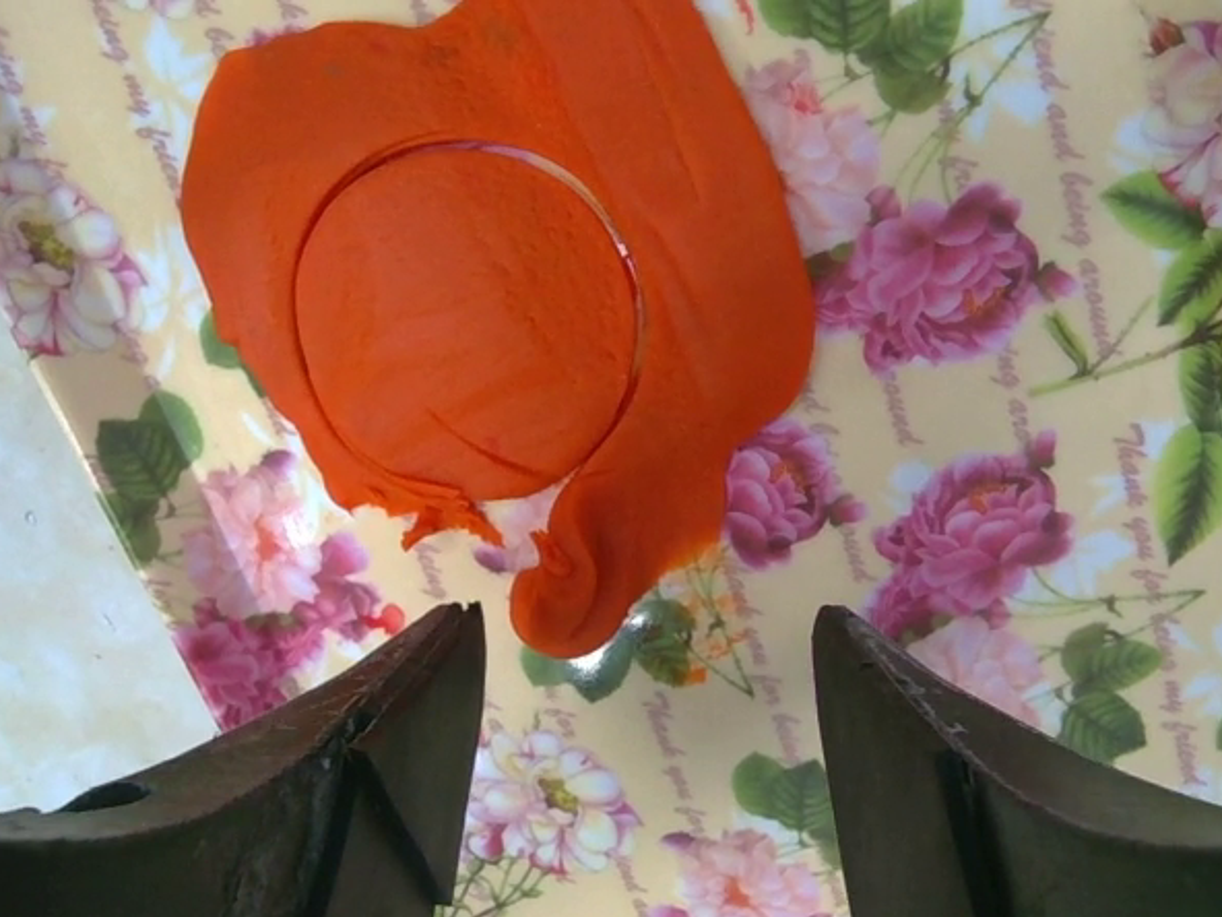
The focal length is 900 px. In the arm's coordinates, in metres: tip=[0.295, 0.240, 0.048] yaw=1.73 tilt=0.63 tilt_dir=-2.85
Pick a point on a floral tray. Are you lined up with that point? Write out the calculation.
Floral tray: at (1041, 480)
Spot straight below the gripper: (658, 574)
Gap right in the picture ≈ 0.070 m
Gap up in the picture ≈ 0.021 m
Picture right, in the arm's axes = (cos(yaw), sin(yaw)) = (cos(1.73), sin(1.73)) = (-0.159, 0.987)
Picture up, in the arm's axes = (-sin(yaw), cos(yaw)) = (-0.987, -0.159)
Move = gap right × picture right + gap up × picture up = 0.070 × (-0.159, 0.987) + 0.021 × (-0.987, -0.159) = (-0.032, 0.066) m
Goal = tip + move = (0.295, 0.240) + (-0.032, 0.066) = (0.263, 0.306) m
Distance to move = √((-0.032)² + 0.066²) = 0.073 m
Lined up (within 0.02 m)? 0.073 ≥ 0.02, so no
